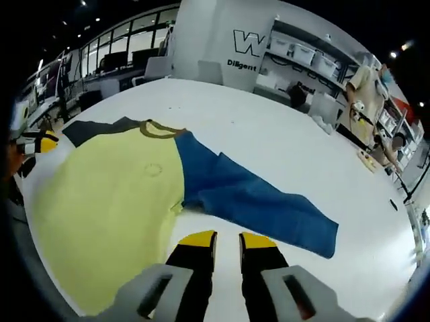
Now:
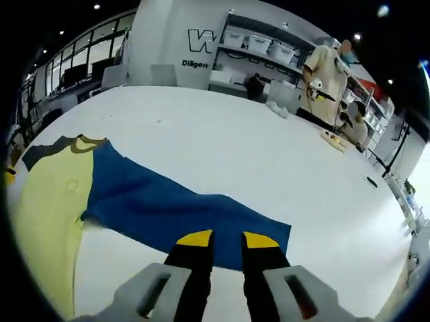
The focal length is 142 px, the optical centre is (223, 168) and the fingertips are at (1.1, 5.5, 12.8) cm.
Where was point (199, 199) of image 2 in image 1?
[284, 197]
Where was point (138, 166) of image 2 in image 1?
[232, 162]
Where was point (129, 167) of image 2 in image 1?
[224, 162]
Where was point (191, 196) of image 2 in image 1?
[278, 194]
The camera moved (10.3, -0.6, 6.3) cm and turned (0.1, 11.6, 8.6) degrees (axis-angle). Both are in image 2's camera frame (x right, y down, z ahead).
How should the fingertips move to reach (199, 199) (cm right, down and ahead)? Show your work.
In image 1: (284, 197)
Lens distortion: too large to triangulate
Estimated depth ≈ 19.5 cm
Right of the camera = (x − centre x) × depth / focal length = (199 − 223) × 19.5 / 142 = -3.3 cm
Down from the camera = (y − centre y) × depth / focal length = (199 − 168) × 19.5 / 142 = 4.3 cm
From the fingertips = (right, down, depth) − fingertips = (-3.3, 4.3, 19.5) − (1.1, 5.5, 12.8) = (-4.4, -1.2, 6.7) cm
Would the fingertips close on that exact spot? no
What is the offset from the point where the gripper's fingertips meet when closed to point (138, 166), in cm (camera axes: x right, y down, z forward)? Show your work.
In image 1: (232, 162)
Lens distortion: too large to triangulate
Estimated depth ≈ 21.2 cm
Right of the camera ≈ -14.6 cm
Down from the camera ≈ -0.3 cm
From the fingertips = (right, down, depth) − fingertips = (-14.6, -0.3, 21.2) − (1.1, 5.5, 12.8) = (-15.7, -5.8, 8.4) cm
Would the fingertips close on that exact spot? no
